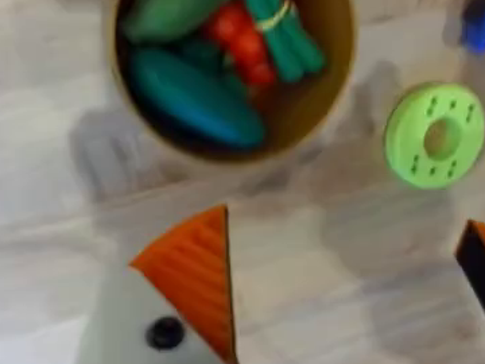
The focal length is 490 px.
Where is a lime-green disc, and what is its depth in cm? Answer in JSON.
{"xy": [435, 128], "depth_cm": 42.3}
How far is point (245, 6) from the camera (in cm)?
29.5
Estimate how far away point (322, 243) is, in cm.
43.6
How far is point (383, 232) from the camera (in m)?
0.449
